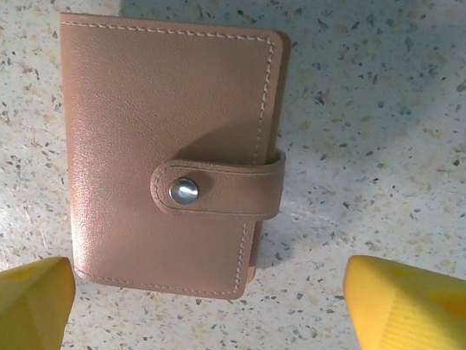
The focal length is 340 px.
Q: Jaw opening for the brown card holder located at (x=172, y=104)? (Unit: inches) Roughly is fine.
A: 3 inches
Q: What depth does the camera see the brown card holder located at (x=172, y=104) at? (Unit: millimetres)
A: 108 millimetres
